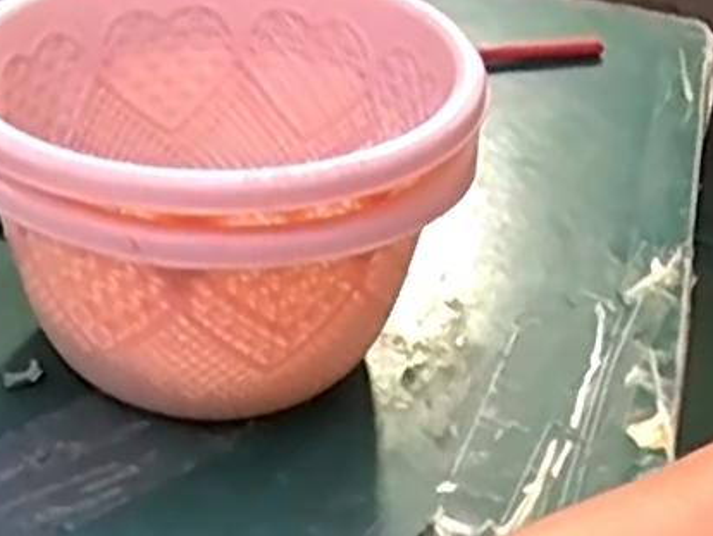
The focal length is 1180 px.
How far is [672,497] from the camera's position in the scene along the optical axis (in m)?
0.262

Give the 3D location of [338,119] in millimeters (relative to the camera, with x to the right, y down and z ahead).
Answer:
(-6, -50, 398)

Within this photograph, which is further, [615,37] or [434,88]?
[615,37]

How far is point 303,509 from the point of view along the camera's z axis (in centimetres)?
33.3

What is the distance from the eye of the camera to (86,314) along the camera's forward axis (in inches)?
12.58

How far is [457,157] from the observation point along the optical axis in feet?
1.033

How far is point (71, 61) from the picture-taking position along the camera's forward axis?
1.238 feet

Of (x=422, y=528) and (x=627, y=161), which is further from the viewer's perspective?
(x=627, y=161)

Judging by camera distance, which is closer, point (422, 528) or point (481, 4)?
point (422, 528)

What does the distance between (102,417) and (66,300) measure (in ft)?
0.151

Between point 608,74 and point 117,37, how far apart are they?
0.275m

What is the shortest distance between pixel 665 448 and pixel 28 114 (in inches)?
8.83

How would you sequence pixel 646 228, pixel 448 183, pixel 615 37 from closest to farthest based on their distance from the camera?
pixel 448 183
pixel 646 228
pixel 615 37

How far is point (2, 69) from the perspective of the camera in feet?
1.136

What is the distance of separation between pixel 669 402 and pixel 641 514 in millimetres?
133

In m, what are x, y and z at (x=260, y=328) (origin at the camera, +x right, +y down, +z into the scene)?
(-0.026, 0.016, 0.315)

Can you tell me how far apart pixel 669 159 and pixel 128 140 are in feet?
0.797

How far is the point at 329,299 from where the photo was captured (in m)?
0.317

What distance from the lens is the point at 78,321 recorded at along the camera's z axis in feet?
1.069

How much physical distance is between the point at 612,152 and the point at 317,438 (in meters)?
0.232

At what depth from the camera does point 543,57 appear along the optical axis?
1.931 ft

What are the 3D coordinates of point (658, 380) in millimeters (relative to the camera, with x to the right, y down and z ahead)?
(101, 37, 393)

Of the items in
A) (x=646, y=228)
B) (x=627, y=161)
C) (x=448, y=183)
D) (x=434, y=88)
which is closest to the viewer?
(x=448, y=183)
